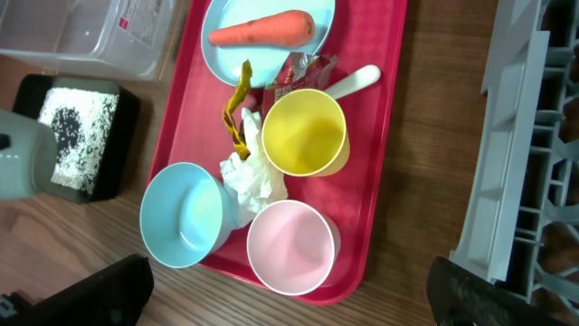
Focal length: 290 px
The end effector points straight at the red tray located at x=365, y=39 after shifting 87 mm right and 60 mm up.
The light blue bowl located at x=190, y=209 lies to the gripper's left.
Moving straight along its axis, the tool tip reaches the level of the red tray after 290 mm.
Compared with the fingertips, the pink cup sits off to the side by 5 mm right.
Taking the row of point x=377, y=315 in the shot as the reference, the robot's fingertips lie above it.
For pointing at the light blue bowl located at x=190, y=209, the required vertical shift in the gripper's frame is down.
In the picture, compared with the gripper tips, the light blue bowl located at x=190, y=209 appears higher.
